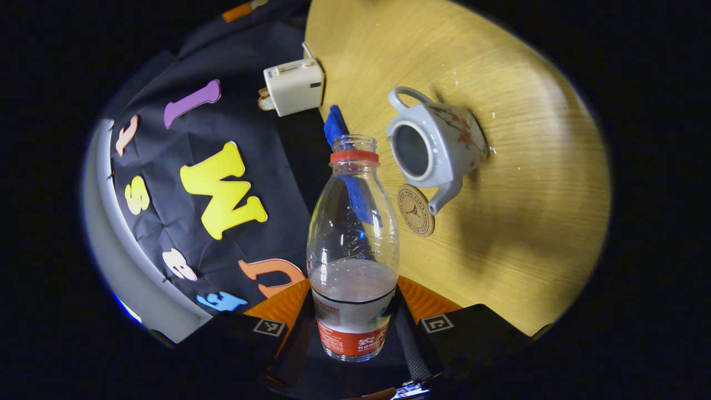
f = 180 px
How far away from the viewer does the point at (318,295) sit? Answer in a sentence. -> In this image, the depth of the point at (318,295) is roughly 3.5 inches.
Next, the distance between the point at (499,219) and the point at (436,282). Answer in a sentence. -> The point at (499,219) and the point at (436,282) sit about 10.6 inches from each other.
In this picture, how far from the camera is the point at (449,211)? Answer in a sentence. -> Judging by eye, the point at (449,211) is 8.7 inches from the camera.
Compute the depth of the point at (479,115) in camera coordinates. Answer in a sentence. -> The point at (479,115) is at a depth of 4.4 inches.
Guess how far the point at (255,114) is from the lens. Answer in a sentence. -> The z-distance from the camera to the point at (255,114) is 18.8 inches.
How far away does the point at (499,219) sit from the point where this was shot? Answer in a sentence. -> Relative to the camera, the point at (499,219) sits at a depth of 5.5 inches.
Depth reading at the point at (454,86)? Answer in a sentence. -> Looking through the camera, the point at (454,86) is about 4.6 inches away.
